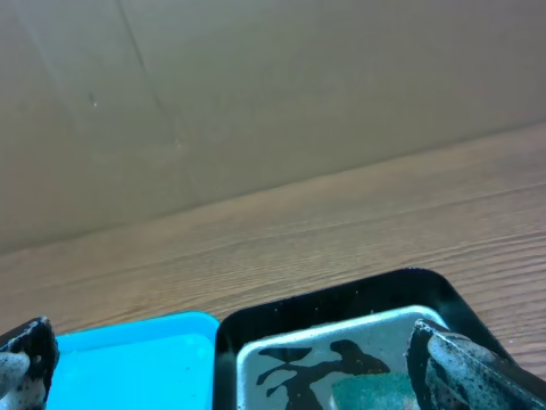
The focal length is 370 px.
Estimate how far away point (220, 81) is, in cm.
56.0
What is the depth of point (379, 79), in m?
0.536
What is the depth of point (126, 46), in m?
0.547
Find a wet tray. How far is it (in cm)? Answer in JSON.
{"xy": [307, 341], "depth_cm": 31.5}
